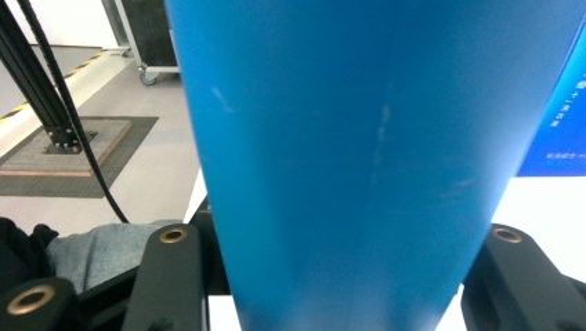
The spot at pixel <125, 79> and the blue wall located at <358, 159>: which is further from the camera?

Probably the spot at pixel <125, 79>.

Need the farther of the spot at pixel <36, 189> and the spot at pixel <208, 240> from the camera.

The spot at pixel <36, 189> sits farther back.

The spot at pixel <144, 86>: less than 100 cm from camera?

No.

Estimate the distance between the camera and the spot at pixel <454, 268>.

It's roughly 6 cm from the lens.

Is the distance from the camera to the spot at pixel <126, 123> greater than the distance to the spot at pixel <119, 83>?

No.

